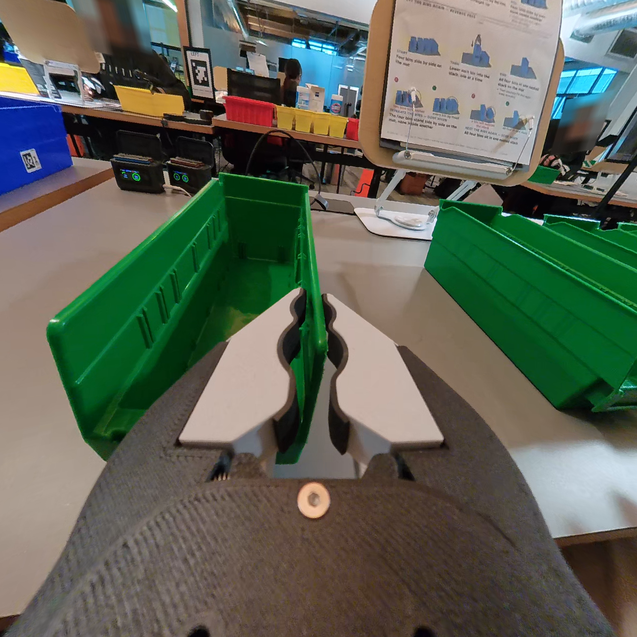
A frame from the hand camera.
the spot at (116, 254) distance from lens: 32.9 cm
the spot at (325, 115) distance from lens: 153.9 cm
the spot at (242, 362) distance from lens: 8.7 cm
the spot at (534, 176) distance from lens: 217.5 cm
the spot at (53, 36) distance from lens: 122.9 cm
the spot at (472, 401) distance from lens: 23.3 cm
